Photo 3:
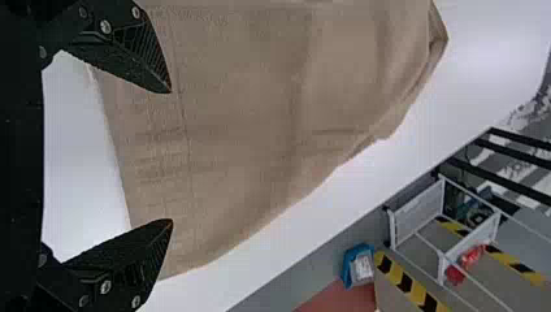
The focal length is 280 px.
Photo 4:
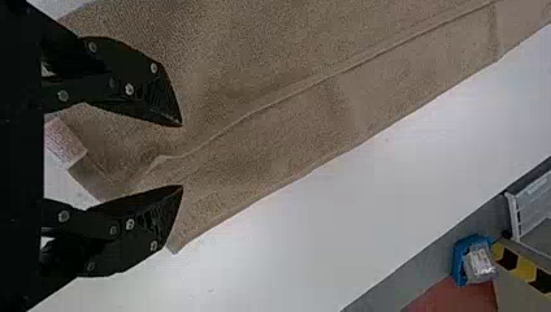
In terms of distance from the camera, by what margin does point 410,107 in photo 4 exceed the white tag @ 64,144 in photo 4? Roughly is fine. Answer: 9cm
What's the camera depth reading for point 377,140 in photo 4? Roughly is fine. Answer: 31cm
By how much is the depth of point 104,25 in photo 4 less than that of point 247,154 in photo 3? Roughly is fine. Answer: 16cm
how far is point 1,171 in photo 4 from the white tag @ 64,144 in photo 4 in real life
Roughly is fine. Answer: 13cm
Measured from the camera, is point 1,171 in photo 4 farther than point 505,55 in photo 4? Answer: no
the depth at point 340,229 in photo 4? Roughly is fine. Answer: 34cm
